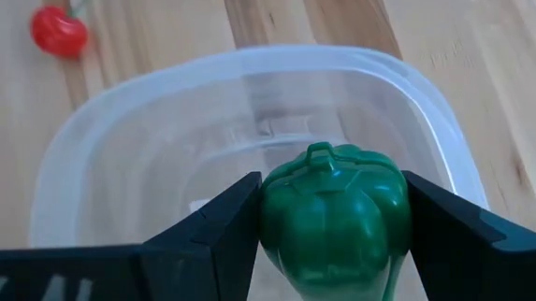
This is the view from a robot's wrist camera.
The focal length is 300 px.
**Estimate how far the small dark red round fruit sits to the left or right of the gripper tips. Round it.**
About 5 in to the left, I think.

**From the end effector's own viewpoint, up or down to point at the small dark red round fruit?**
Go up.

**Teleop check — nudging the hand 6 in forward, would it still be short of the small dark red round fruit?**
no

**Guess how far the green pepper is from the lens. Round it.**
About 3 in from the camera.

